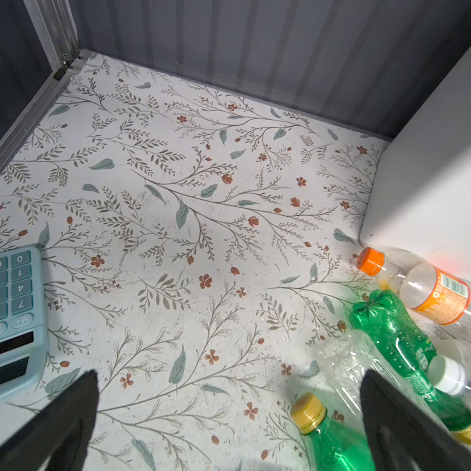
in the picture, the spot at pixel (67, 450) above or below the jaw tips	below
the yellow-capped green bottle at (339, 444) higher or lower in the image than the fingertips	lower
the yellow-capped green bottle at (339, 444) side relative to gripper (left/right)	right
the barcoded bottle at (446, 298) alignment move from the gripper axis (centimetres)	right by 24.6 and down by 10.2
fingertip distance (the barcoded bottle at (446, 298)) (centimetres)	31.6
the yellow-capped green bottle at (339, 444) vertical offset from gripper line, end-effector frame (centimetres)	down by 17.2
